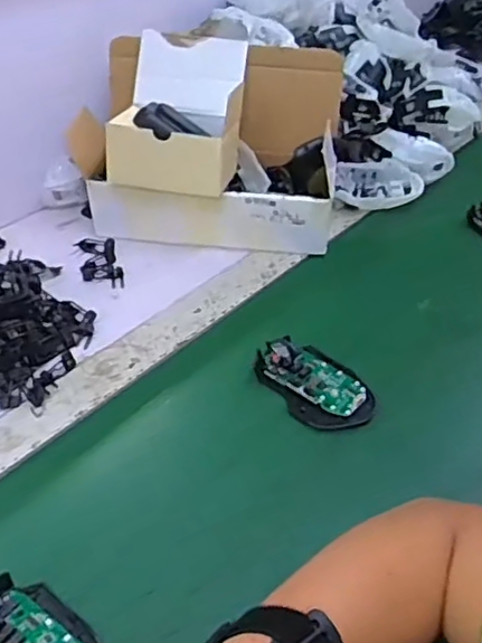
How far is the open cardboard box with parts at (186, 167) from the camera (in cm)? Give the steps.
Edges: (68, 142), (333, 142)
True span ≈ 29.3 cm
Apparent span = 333 − 68 = 265 px
Focal length ≈ 670 px
Distance from the camera = focal length × true span ÷ apparent span = 670 × 29.3 ÷ 265 = 74.1 cm
